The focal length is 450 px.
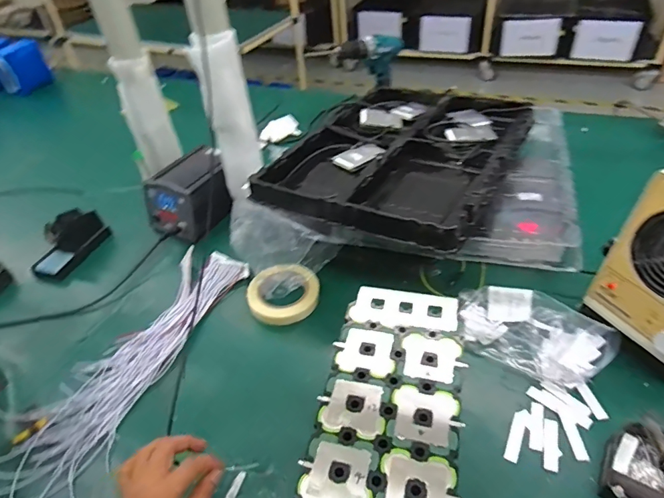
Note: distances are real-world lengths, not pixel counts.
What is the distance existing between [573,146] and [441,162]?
496 millimetres

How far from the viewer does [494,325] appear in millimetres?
677

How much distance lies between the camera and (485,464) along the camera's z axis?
540 millimetres

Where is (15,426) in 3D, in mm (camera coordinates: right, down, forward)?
(-414, 232, 590)

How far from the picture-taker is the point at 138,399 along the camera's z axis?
0.625 meters

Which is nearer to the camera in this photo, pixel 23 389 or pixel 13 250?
pixel 23 389

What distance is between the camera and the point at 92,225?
0.891 m

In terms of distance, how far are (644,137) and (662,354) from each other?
65.9cm

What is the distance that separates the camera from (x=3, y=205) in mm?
1086

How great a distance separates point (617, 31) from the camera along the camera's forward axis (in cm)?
228.5

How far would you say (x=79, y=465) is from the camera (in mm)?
560

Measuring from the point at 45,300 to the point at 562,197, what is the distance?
2.944 feet

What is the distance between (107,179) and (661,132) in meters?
1.764

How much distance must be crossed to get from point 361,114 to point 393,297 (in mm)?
479

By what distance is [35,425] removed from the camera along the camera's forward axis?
0.595 m

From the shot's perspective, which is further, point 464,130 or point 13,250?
point 13,250

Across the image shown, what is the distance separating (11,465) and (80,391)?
0.360 ft

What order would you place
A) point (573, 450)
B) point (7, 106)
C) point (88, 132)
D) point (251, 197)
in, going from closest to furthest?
point (573, 450) < point (251, 197) < point (7, 106) < point (88, 132)

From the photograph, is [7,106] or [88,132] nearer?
[7,106]

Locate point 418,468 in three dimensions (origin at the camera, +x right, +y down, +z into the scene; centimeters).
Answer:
(7.8, 19.8, 40.7)

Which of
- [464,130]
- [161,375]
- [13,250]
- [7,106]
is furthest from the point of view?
[7,106]

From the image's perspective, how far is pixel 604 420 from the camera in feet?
1.832

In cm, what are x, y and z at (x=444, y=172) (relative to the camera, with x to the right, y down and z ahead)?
(19.7, -13.5, 79.3)
